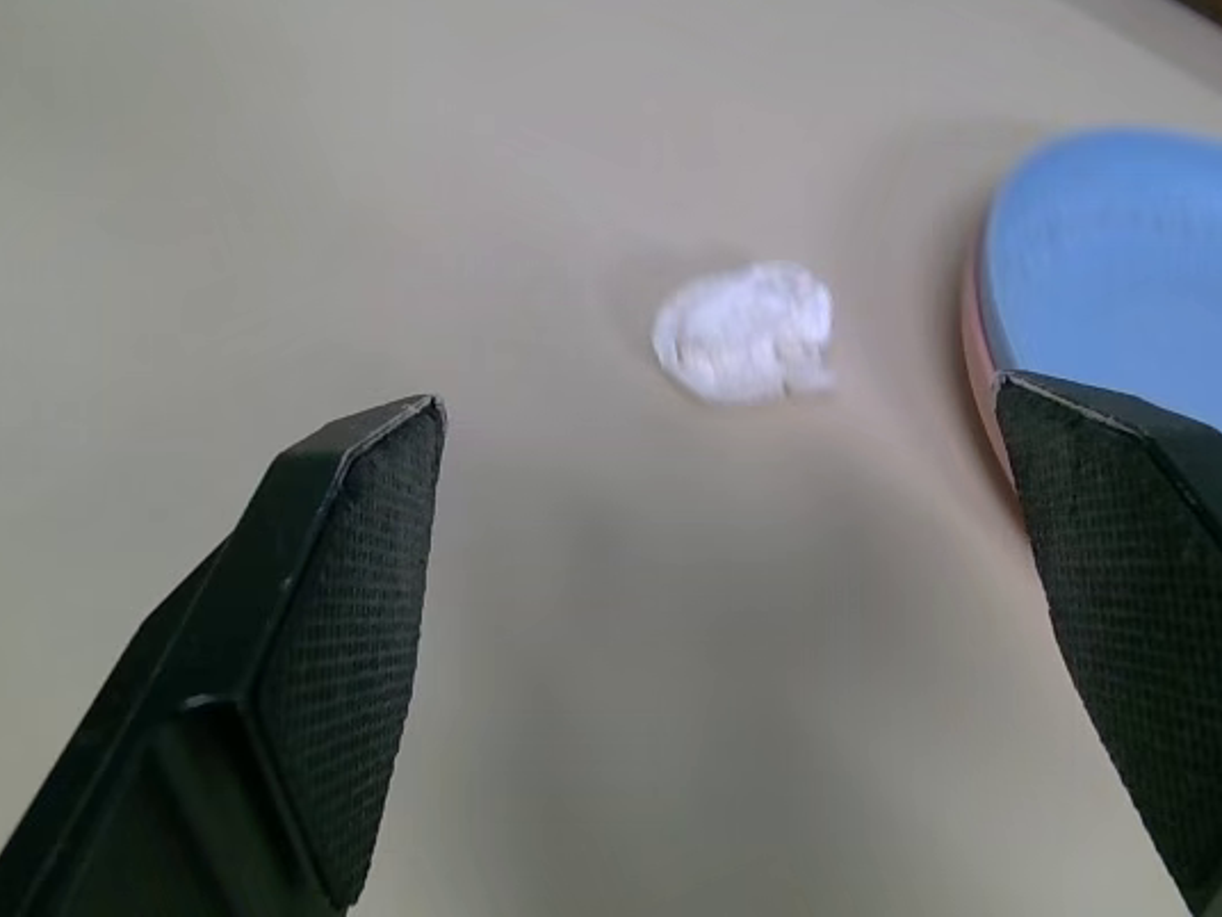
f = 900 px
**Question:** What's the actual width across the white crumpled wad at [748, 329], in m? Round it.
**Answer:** About 0.04 meters across.

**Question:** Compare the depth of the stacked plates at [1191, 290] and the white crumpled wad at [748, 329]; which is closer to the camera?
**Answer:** It's the white crumpled wad.

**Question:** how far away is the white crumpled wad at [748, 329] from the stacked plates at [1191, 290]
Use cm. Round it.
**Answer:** 15 centimeters

